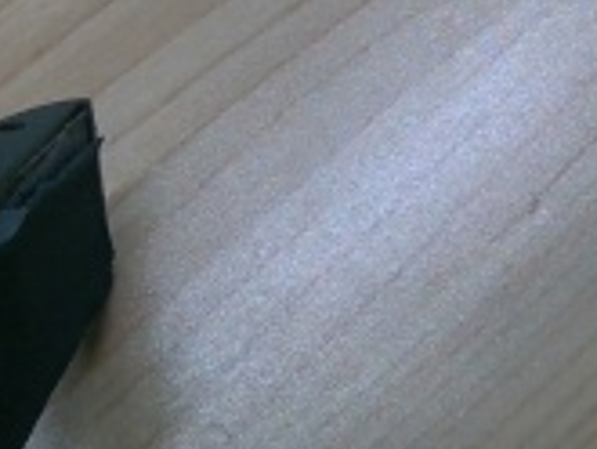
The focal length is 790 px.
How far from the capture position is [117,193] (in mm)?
111

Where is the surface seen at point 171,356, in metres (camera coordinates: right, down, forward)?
(-0.016, 0.017, 0.103)

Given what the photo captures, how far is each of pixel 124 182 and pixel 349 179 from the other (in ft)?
0.10

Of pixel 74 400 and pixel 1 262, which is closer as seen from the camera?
pixel 1 262

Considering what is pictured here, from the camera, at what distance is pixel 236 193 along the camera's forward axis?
110 mm

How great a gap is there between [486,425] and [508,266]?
0.02m

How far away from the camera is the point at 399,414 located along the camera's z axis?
0.10m

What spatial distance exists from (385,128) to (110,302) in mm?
44

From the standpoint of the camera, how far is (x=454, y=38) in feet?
0.38

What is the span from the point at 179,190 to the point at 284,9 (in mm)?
33

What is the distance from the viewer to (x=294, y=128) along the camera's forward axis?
0.11 m

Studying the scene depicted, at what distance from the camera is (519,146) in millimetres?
109

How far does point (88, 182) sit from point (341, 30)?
0.157 feet

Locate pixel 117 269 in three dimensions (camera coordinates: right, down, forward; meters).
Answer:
(-0.024, 0.006, 0.108)

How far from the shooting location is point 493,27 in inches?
4.58

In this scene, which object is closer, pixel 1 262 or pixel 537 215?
pixel 1 262

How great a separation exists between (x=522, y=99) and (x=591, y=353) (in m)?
0.04

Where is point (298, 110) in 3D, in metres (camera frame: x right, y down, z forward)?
(0.000, -0.017, 0.113)

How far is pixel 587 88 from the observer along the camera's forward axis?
112 mm

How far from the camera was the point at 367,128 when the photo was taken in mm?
112
